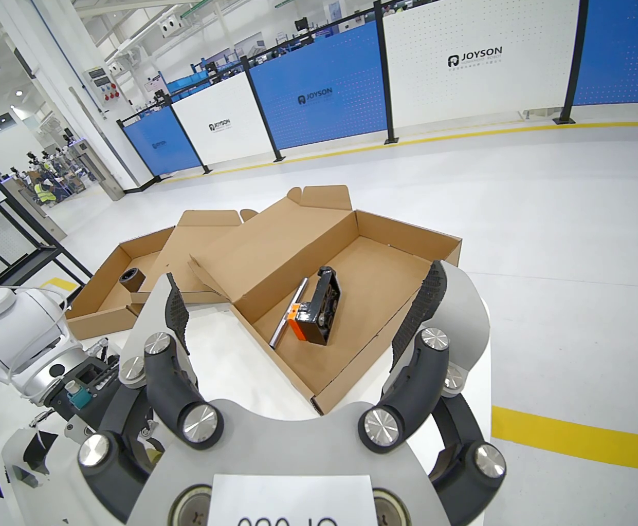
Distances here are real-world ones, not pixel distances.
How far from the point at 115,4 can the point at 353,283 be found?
19.951 feet

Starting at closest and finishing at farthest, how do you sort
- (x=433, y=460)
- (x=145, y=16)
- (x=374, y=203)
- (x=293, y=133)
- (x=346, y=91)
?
(x=433, y=460) → (x=374, y=203) → (x=346, y=91) → (x=293, y=133) → (x=145, y=16)

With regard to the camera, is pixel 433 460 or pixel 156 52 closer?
pixel 433 460

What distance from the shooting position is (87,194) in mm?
4658

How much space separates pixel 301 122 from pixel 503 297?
2.577m

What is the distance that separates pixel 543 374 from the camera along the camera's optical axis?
86.8 centimetres

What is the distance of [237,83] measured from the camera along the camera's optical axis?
2.611 meters

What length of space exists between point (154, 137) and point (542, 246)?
15.423 feet

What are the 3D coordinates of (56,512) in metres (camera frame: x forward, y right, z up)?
(0.279, -0.369, -0.357)

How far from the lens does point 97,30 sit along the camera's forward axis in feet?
13.715

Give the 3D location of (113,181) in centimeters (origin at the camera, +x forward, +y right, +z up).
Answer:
(402.5, -364.4, 142.6)

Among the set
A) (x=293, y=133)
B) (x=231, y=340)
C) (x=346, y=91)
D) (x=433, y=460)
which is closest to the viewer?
(x=433, y=460)

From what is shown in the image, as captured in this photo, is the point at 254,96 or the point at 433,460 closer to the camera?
the point at 433,460

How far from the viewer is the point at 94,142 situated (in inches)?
144.10

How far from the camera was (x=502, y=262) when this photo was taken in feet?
3.973

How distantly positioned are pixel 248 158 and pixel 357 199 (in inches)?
86.42

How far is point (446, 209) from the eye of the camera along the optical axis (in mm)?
1570

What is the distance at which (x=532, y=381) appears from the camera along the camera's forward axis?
2.836 feet

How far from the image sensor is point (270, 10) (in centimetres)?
431.6

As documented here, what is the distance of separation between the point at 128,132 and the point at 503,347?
17.248ft

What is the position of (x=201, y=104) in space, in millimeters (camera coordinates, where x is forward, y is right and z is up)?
(2911, -1482, 1979)

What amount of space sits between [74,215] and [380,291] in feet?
19.130

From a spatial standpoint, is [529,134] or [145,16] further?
[145,16]
